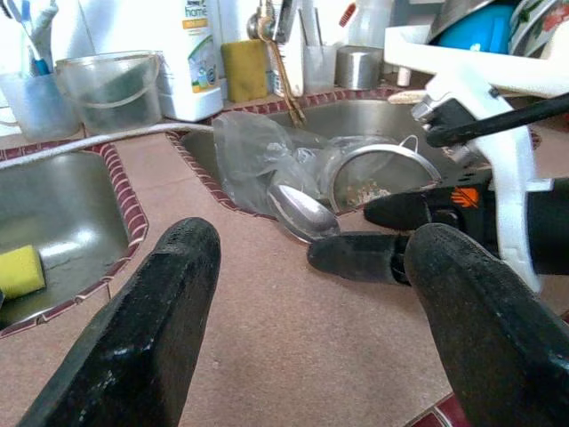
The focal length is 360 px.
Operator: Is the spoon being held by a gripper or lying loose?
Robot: Held by a gripper
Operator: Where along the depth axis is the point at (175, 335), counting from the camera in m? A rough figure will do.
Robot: approximately 0.07 m
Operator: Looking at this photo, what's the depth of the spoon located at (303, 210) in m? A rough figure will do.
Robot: approximately 0.26 m
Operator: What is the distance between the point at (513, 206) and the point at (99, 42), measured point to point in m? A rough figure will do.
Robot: approximately 0.55 m
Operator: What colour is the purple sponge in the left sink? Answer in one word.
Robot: Yellow
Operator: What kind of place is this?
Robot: A kitchen counter with sinks
